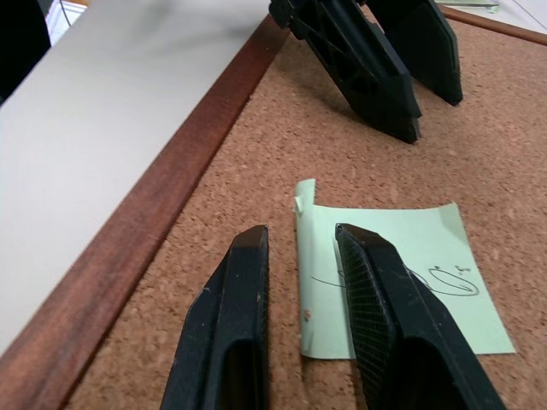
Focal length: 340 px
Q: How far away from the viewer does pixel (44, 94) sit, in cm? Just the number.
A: 14.7
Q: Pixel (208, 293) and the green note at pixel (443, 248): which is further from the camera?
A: green note at pixel (443, 248)
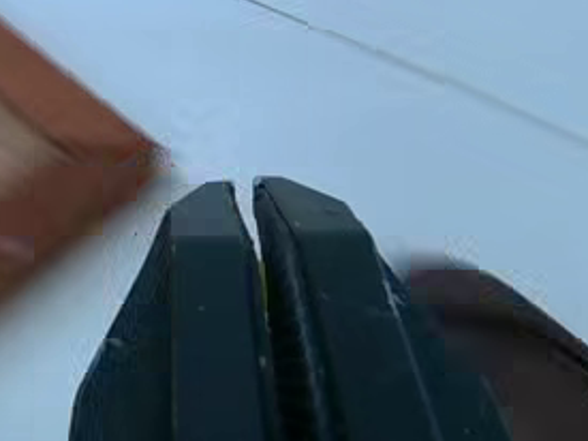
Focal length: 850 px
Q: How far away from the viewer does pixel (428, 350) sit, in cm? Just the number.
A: 7.1
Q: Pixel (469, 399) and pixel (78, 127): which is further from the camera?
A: pixel (78, 127)
